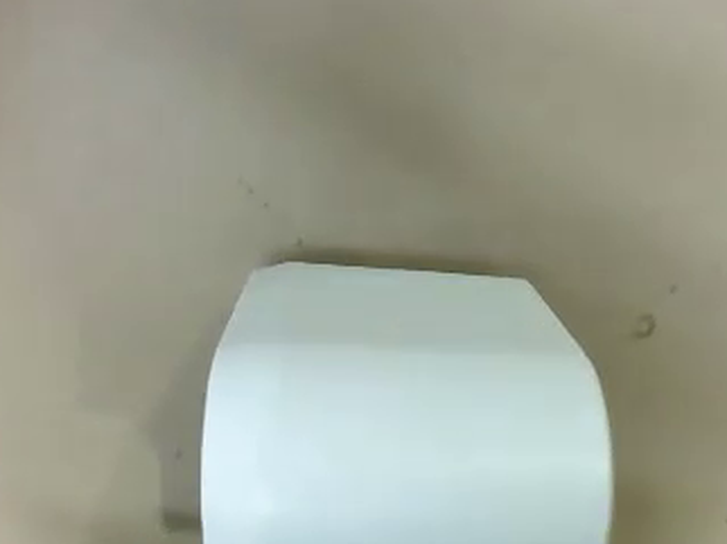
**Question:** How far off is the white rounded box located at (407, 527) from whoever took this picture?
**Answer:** 8.5 centimetres from the camera.

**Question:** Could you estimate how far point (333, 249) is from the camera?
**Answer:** 14.0 centimetres from the camera.

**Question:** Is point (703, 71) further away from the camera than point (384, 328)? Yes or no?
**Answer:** Yes

